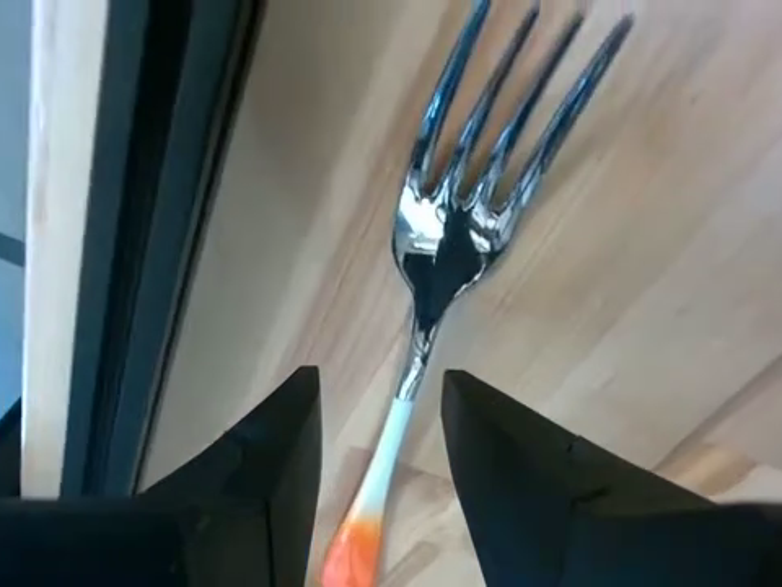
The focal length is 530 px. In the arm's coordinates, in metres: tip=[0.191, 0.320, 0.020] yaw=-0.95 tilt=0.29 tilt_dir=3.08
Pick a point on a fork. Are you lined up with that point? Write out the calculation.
Fork: pixel (455, 230)
Where the gripper would land: (394, 321)
Offset right in the picture ≈ 0.011 m
Offset up in the picture ≈ 0.026 m
Picture right, in the arm's axes = (cos(yaw), sin(yaw)) = (cos(-0.95), sin(-0.95)) = (0.582, -0.813)
Picture up, in the arm's axes = (-sin(yaw), cos(yaw)) = (0.813, 0.582)
Move = offset right × picture right + offset up × picture up = 0.011 × (0.582, -0.813) + 0.026 × (0.813, 0.582) = (0.028, 0.006) m
Target = tip + move = (0.191, 0.320) + (0.028, 0.006) = (0.219, 0.326) m
Length of the move = √(0.028² + 0.006²) = 0.029 m
Lined up (within 0.02 m)? 0.029 ≥ 0.02, so no
